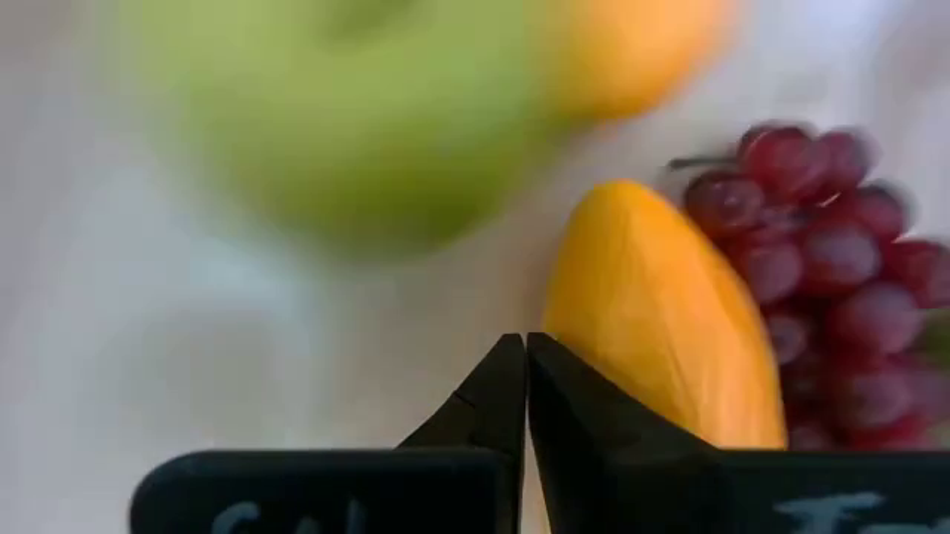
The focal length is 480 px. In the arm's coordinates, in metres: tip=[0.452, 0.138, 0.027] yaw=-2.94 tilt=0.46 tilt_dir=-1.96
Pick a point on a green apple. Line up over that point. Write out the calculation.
Green apple: pixel (356, 120)
Where the gripper would land: (491, 343)
Offset right in the image ~ -0.037 m
Offset up in the image ~ 0.059 m
Image right, in the arm's axes = (cos(yaw), sin(yaw)) = (cos(-2.94), sin(-2.94)) = (-0.980, -0.200)
Image up, in the arm's axes = (-sin(yaw), cos(yaw)) = (0.200, -0.980)
Move = offset right * image right + offset up * image up = -0.037 * (-0.980, -0.200) + 0.059 * (0.200, -0.980) = (0.048, -0.050) m
New position = tip + move = (0.452, 0.138) + (0.048, -0.050) = (0.500, 0.088) m
Length of the move = sqrt(0.048**2 + (-0.050)**2) = 0.069 m
Lined up already (within 0.02 m)? 0.069 >= 0.02, so no
